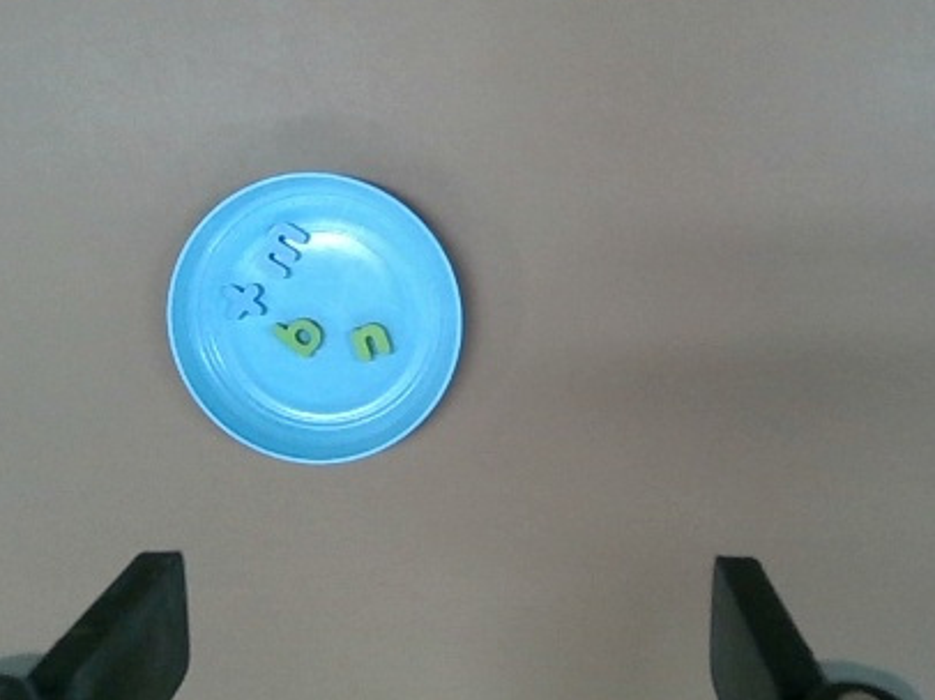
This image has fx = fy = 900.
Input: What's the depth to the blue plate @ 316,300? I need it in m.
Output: 0.618 m
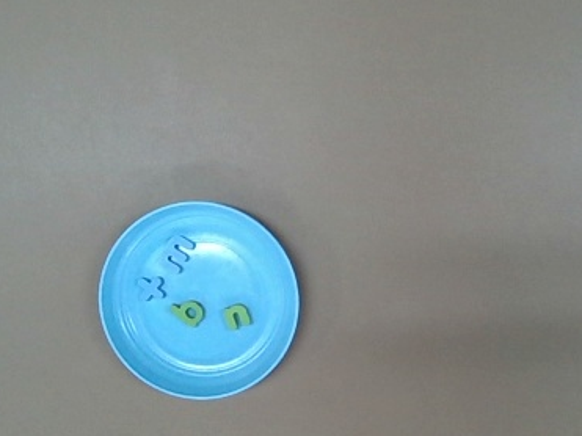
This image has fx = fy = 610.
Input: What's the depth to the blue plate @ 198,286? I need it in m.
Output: 0.619 m
